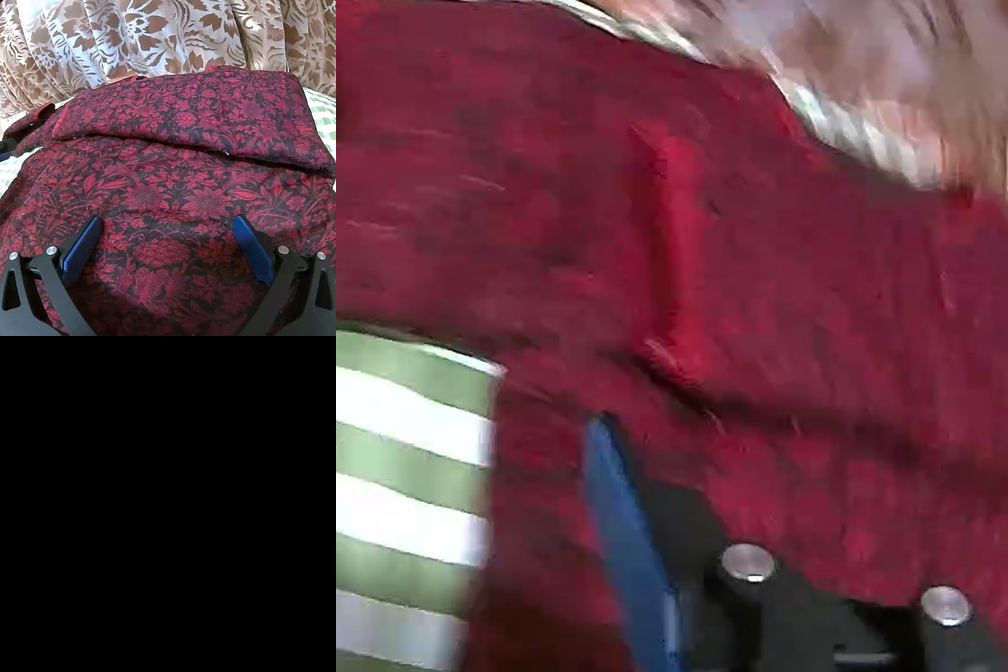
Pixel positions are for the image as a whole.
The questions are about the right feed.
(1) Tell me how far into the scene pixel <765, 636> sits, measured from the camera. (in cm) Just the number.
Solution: 7.3
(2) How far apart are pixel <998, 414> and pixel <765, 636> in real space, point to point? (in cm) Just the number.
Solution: 23.8
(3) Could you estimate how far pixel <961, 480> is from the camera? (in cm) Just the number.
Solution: 25.5
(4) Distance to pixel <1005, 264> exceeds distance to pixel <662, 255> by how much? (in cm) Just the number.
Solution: 12.1
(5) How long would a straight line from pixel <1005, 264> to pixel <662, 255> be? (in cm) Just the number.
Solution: 21.9
